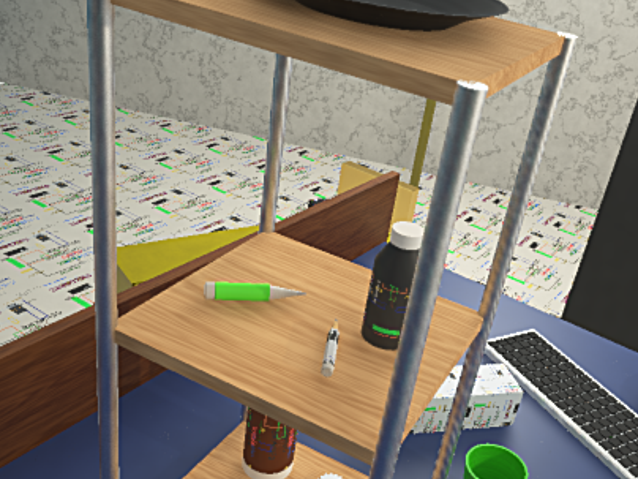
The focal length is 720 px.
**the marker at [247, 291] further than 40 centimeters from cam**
Yes

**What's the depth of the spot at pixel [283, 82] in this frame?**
Around 77.3 centimeters

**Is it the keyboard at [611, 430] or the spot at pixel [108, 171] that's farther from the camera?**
The keyboard at [611, 430]

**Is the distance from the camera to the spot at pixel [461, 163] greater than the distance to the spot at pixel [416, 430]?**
No

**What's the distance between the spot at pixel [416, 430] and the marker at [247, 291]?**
Around 43.9 centimeters

